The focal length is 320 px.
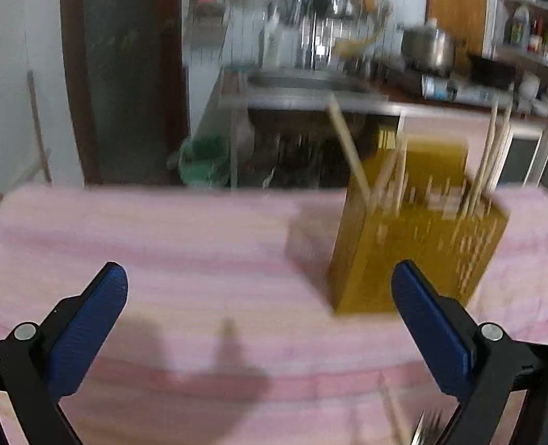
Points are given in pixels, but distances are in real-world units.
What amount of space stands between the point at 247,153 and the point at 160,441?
1289 mm

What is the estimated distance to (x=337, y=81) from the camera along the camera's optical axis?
1.19m

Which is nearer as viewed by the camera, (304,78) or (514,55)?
(304,78)

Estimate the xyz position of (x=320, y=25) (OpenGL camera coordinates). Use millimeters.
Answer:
(218, 866, -1230)

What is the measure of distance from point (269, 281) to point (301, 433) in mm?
168

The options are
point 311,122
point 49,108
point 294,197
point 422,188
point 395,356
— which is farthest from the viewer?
point 49,108

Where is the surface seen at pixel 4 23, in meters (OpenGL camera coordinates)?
(-1.264, 0.869, -0.874)

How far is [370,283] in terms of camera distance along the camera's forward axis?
0.927 ft

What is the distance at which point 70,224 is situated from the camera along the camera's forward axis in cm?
36.8

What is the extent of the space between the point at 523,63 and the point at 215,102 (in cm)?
190.9

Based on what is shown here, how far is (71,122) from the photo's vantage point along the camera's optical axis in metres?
1.41

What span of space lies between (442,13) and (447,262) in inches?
64.82

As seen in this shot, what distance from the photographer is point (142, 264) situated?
0.34 m

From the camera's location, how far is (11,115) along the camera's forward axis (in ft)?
3.66

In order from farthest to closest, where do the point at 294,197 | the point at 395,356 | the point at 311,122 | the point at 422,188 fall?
the point at 311,122 → the point at 294,197 → the point at 422,188 → the point at 395,356

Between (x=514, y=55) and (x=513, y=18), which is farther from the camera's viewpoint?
(x=514, y=55)

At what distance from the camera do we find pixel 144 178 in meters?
1.70

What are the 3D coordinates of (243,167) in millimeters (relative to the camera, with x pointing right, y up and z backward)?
(-135, 244, -1408)

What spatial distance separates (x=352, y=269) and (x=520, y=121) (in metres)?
1.42

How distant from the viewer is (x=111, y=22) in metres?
1.16

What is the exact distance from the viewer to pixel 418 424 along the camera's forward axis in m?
0.21

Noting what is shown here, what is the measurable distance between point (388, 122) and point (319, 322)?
38.12 inches

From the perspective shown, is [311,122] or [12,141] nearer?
[311,122]
